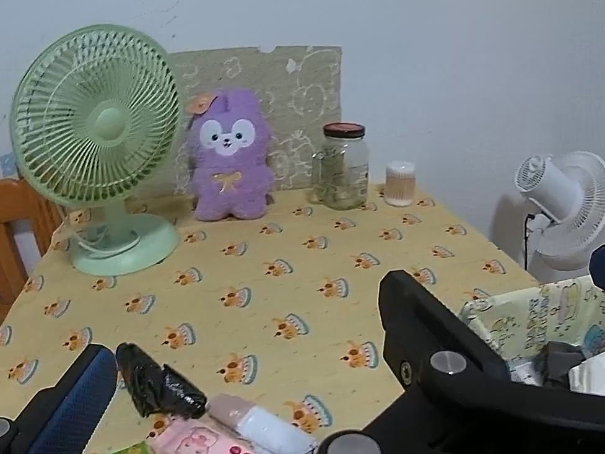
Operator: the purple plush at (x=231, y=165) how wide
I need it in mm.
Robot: 124 mm.
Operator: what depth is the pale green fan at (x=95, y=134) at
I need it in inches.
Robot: 14.5 in.
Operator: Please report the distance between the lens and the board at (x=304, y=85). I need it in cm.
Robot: 66.4 cm.
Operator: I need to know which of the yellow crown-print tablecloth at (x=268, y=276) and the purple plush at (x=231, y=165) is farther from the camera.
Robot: The purple plush.
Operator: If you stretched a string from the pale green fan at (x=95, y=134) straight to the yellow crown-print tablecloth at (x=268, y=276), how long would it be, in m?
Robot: 0.269 m.
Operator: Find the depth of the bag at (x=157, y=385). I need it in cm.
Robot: 26.8 cm.
